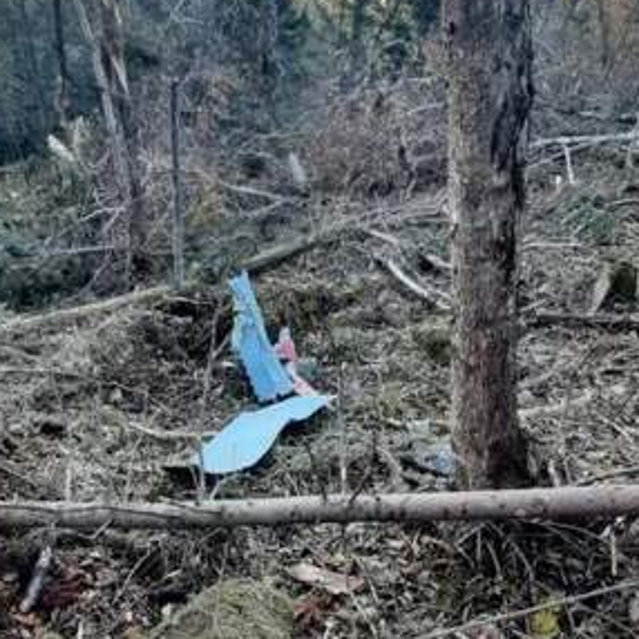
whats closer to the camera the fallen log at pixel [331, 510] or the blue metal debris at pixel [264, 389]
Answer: The fallen log is closer.
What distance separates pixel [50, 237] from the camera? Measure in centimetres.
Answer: About 419.7cm from the camera.
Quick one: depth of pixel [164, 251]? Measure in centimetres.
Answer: About 432.4cm.
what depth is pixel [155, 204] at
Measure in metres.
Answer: Roughly 4.357m.
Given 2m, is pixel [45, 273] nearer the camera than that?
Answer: Nope.
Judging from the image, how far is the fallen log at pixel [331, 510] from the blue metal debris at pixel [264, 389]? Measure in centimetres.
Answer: About 71.8cm.
